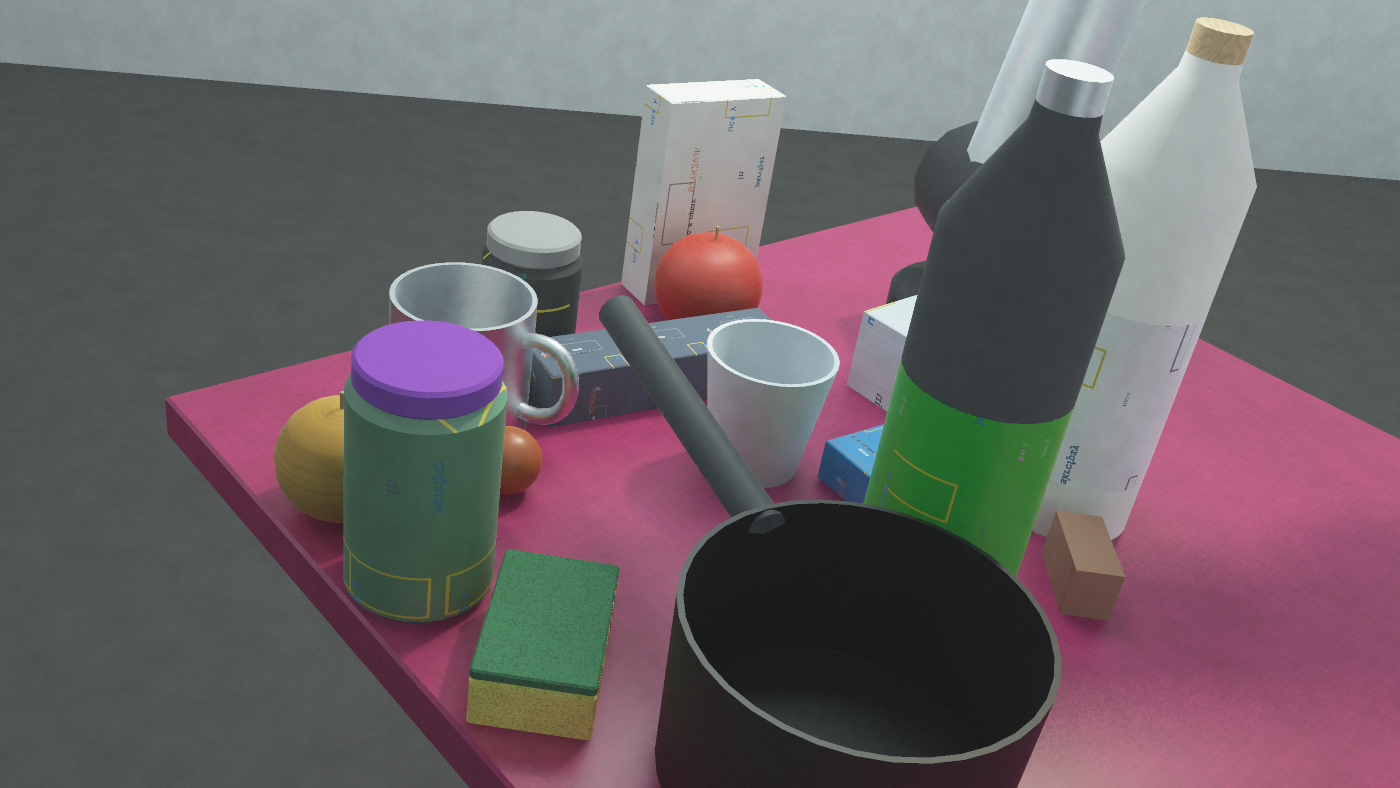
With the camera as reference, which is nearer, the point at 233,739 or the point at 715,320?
the point at 715,320

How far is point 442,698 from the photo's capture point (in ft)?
2.051

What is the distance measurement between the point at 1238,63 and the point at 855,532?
31.9 cm

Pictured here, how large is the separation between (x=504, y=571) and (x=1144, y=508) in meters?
0.438

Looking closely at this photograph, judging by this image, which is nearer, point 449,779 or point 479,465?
point 479,465

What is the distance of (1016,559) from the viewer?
675 millimetres

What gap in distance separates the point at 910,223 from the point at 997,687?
2.174ft

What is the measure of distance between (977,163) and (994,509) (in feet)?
1.250

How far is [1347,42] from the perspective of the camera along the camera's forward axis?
341.7 cm

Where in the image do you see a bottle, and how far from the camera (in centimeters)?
[1005,325], 59.0 centimeters

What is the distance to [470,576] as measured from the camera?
66.0 centimetres

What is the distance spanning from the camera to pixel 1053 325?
58.9 centimetres

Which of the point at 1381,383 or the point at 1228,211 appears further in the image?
the point at 1381,383

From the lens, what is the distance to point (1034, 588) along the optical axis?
2.514 feet

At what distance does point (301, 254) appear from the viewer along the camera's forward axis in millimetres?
2348

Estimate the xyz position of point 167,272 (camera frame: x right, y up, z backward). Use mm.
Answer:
(-903, 206, -2223)

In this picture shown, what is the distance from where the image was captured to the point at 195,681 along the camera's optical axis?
4.761 feet

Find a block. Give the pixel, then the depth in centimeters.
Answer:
(1082, 565), 73.7 centimeters

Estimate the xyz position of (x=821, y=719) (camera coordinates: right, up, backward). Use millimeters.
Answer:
(60, -160, -644)
